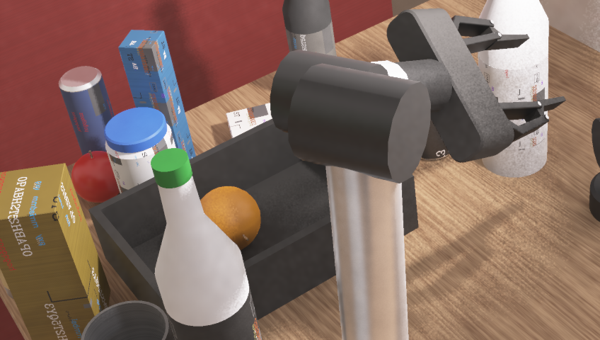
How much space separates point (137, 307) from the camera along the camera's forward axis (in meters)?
0.99

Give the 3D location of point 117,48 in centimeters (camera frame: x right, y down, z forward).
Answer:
(-27.9, -18.5, 157.8)

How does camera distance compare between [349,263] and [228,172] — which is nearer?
[349,263]

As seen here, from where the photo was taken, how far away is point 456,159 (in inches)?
35.86

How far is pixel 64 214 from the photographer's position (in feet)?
3.30

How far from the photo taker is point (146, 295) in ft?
3.55

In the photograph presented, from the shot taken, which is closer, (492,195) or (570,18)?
(492,195)

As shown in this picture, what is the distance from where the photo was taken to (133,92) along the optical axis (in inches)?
47.95

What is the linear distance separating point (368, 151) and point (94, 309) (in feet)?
1.67

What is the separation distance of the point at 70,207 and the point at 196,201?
0.24 meters

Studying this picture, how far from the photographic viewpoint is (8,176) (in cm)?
103.1

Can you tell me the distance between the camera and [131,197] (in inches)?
45.62

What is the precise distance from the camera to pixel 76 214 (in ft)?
3.45

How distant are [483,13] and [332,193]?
1.543 feet

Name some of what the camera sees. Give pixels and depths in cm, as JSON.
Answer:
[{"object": "can", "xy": [87, 106], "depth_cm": 125.1}, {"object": "box", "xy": [156, 81], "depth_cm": 119.7}]

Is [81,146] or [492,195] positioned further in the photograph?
[81,146]

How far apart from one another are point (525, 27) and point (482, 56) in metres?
0.06

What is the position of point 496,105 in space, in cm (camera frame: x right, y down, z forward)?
(17.6, -5.8, 92.6)
